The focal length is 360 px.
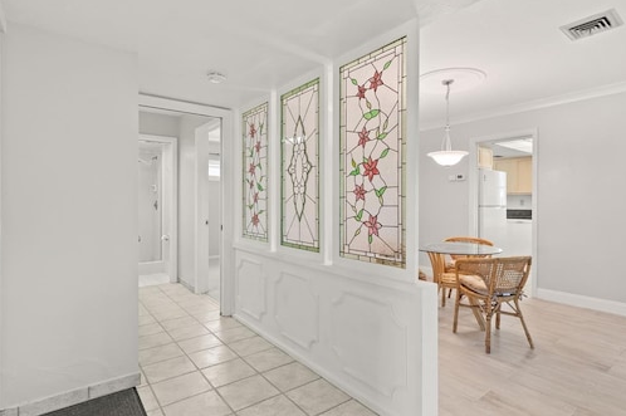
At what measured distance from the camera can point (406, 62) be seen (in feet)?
6.60

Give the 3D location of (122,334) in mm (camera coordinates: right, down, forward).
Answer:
(-1326, 890, 2628)

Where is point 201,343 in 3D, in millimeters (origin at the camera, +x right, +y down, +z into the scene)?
(-1002, 1239, 3364)

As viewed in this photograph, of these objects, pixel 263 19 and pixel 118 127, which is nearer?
pixel 263 19

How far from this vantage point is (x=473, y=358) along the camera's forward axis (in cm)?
285

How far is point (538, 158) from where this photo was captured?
436cm

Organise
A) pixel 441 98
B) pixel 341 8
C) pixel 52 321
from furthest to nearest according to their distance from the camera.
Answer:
pixel 441 98 → pixel 52 321 → pixel 341 8

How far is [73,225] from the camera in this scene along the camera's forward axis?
2451mm

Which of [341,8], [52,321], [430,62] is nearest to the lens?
[341,8]

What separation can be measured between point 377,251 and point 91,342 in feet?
6.58

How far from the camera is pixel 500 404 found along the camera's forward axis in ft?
7.23

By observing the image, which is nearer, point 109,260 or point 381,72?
point 381,72

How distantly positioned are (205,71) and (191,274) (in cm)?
326

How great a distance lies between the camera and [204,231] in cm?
509

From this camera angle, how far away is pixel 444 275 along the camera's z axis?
3.73 metres

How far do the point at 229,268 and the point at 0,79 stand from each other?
2.57 meters

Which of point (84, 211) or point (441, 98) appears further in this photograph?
point (441, 98)

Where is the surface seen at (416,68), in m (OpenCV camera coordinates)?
(0.60, -0.80, 1.97)

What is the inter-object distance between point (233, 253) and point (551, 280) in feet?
12.9

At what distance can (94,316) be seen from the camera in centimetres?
252

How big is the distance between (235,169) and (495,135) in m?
3.59

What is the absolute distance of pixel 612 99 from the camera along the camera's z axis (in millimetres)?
3735

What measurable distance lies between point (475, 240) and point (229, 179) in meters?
3.15
